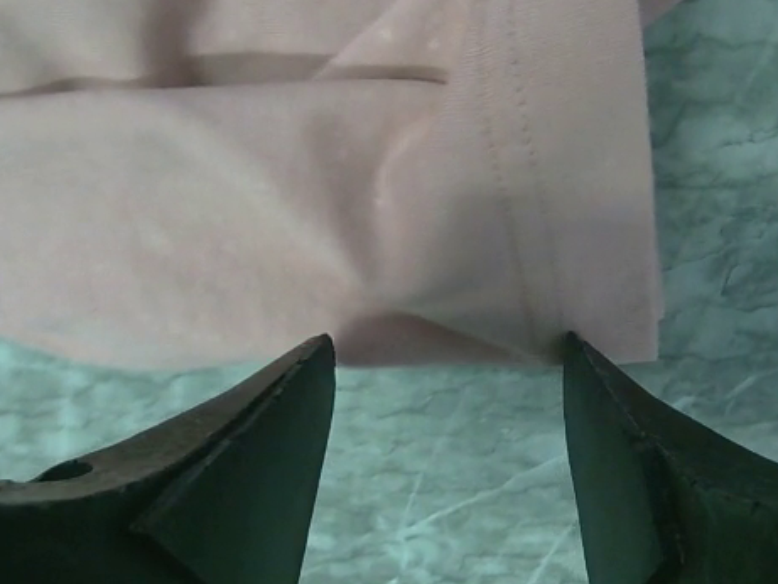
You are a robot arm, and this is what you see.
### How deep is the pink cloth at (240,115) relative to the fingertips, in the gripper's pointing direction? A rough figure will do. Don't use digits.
four centimetres

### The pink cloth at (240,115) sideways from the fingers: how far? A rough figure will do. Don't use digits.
left by five centimetres

